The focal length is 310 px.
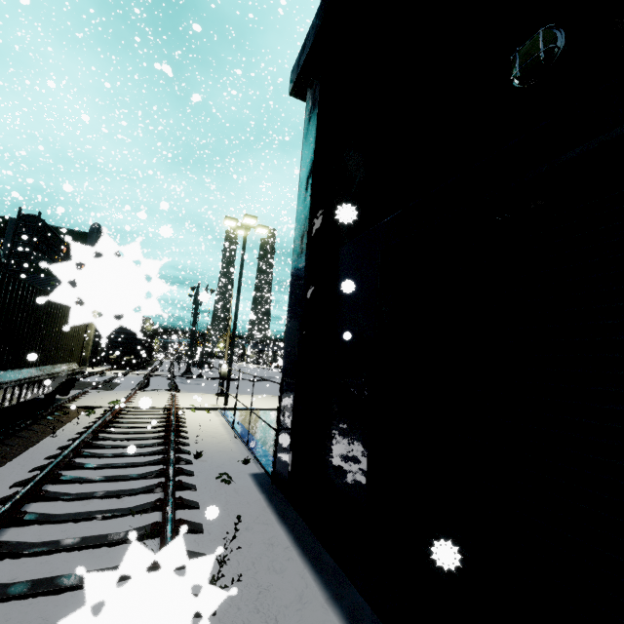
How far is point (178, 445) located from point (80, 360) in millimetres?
9259

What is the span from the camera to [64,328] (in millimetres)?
366

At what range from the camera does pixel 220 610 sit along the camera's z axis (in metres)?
3.18

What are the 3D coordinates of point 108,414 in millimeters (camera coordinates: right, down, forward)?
(-6964, 3524, 10688)

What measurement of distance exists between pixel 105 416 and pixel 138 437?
7.15 feet

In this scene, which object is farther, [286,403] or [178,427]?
[178,427]

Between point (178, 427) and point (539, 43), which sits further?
point (178, 427)

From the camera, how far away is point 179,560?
0.38 metres

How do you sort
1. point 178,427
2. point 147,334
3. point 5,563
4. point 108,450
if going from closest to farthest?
point 5,563 < point 108,450 < point 178,427 < point 147,334

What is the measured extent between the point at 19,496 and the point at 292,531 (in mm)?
4085

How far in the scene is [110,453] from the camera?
24.4 ft

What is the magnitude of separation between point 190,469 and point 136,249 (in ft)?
25.7

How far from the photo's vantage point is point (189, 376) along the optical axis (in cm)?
3372

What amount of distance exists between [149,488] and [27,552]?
6.40 ft

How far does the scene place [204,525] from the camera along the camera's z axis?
187 inches

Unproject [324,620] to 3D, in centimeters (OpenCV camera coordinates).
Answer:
(13, 323, 326)

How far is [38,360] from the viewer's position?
391 inches

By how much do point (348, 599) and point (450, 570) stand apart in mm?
1215

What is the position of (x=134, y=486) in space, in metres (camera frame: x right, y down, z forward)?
(-3.34, 3.27, 5.86)

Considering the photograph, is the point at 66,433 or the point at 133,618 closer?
the point at 133,618

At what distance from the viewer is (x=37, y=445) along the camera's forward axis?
26.7ft

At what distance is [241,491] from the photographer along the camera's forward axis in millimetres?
6250

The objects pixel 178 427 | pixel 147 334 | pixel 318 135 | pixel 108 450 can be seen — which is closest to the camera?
pixel 318 135
